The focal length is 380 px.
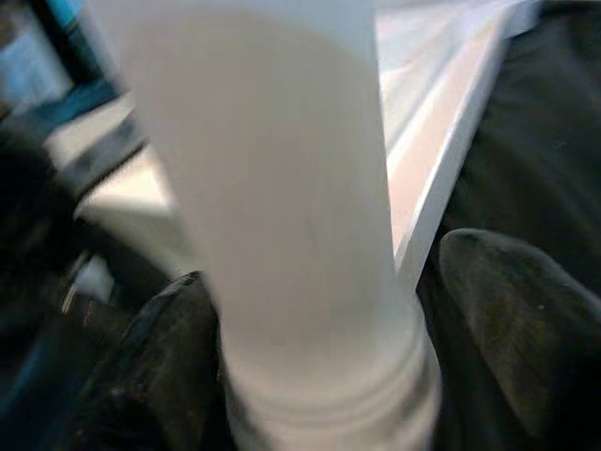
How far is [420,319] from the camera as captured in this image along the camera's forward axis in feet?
0.256

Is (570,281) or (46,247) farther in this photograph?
(46,247)

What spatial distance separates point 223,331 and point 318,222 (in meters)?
0.030

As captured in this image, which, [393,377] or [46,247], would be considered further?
[46,247]

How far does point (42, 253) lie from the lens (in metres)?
0.103

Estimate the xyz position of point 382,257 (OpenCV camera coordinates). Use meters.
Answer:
(0.014, 0.007, 0.068)

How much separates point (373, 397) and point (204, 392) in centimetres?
2.9

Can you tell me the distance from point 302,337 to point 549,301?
0.040 metres

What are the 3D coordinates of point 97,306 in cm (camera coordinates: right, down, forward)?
(-6.0, 2.5, 10.8)

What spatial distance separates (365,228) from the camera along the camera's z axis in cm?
6.1

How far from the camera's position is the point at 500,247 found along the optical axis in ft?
0.242

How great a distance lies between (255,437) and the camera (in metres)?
0.067

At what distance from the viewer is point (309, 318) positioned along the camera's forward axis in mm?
61

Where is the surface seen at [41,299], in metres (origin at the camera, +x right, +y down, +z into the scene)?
(-0.074, 0.022, 0.106)

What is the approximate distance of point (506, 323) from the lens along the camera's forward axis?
0.215 feet

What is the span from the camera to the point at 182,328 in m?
0.064

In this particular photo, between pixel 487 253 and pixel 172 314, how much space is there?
60 millimetres

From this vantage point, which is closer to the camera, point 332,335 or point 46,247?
point 332,335

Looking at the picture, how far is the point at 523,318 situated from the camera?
6.3 cm
